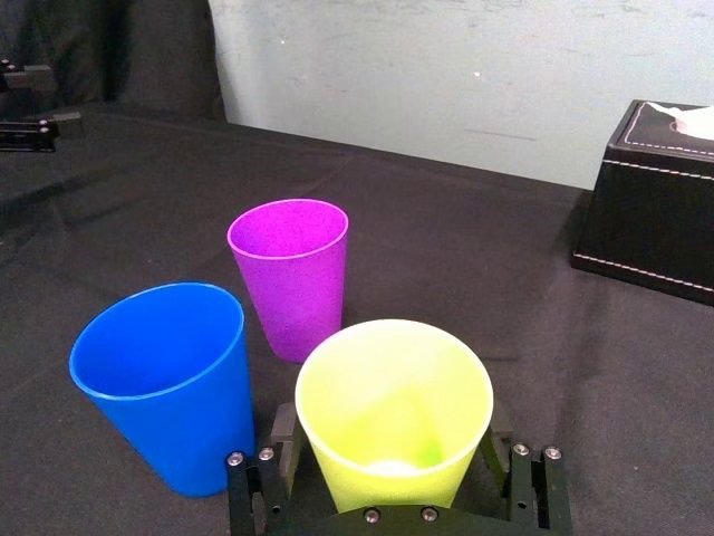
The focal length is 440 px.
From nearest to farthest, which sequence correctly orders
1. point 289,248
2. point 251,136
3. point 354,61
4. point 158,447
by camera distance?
point 158,447 < point 289,248 < point 251,136 < point 354,61

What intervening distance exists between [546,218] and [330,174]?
0.757 feet

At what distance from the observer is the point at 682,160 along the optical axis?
0.260 meters

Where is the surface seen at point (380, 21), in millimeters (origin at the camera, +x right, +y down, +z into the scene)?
(33, -426, 733)

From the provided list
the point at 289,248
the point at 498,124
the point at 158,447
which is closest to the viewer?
the point at 158,447

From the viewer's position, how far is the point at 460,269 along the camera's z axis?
33.8 cm

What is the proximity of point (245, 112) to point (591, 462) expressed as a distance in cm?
100.2

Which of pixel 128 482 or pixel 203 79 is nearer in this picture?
pixel 128 482

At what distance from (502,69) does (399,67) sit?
179 mm

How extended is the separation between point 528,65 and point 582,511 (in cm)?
63.3

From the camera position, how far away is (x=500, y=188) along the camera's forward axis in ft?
1.479

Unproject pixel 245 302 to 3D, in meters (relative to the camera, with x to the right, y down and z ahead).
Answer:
(-0.082, 0.019, 0.314)

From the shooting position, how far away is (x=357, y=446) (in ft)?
0.602

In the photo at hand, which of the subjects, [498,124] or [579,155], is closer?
[579,155]

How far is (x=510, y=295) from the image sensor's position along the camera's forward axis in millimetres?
311

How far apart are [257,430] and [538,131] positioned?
641 millimetres

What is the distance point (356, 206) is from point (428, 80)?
1.389ft

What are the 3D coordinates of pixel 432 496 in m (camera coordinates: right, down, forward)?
(0.022, 0.070, 0.139)

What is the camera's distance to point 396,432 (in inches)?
7.24

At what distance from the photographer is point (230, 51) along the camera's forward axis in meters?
0.943

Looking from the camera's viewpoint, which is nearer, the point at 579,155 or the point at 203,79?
the point at 579,155

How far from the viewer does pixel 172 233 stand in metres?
0.395

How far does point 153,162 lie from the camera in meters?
0.540
